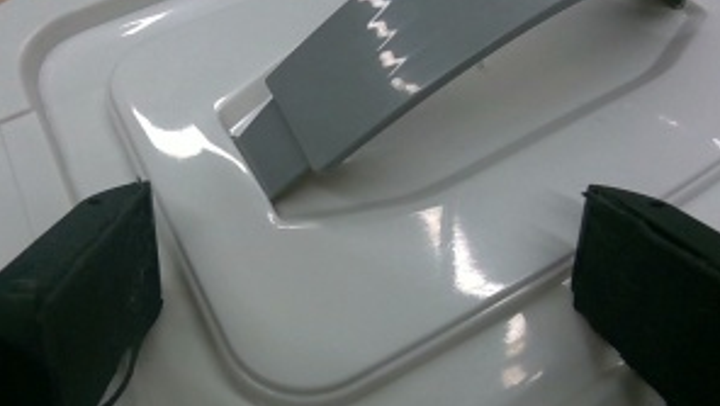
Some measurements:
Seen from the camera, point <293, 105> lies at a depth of 115 mm.
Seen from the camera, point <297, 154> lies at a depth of 118 mm.
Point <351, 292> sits 106 mm from the camera.
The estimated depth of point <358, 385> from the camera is 94 mm.
